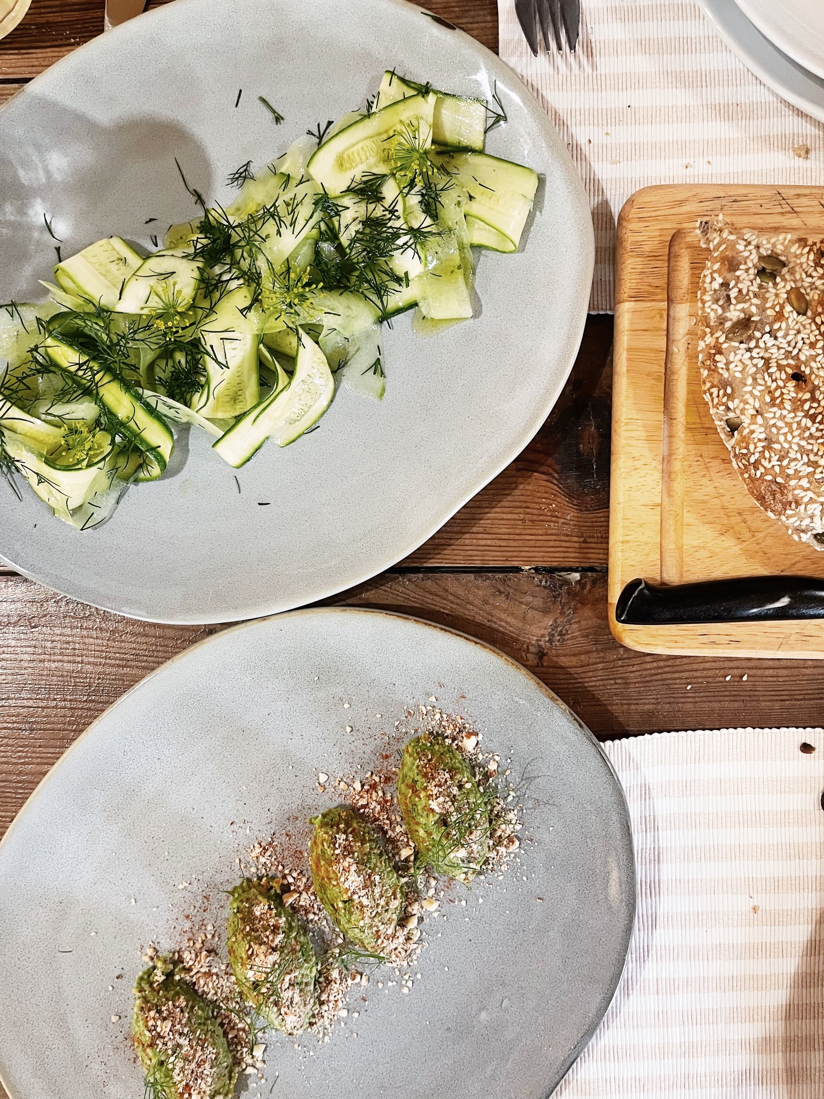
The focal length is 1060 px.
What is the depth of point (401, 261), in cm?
44.4
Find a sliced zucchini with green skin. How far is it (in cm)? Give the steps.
Pixel: (117, 403)
Opposite edges: (51, 336), (168, 460)
Span in the image = sqrt((168 - 51)^2 + (460 - 336)^2) = 170 px
Real span ≈ 7.1 cm
Depth = focal length * real span / span in the image = 1060 * 7.1 / 170 = 44.3 cm
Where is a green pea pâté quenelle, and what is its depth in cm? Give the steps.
Pixel: (271, 955)
Opposite edges: (247, 880), (295, 1033)
Span in the image = sqrt((295 - 247)^2 + (1033 - 880)^2) = 160 px
Real span ≈ 7.0 cm
Depth = focal length * real span / span in the image = 1060 * 7.0 / 160 = 46.4 cm
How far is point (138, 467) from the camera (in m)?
0.458
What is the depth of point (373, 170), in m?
0.440
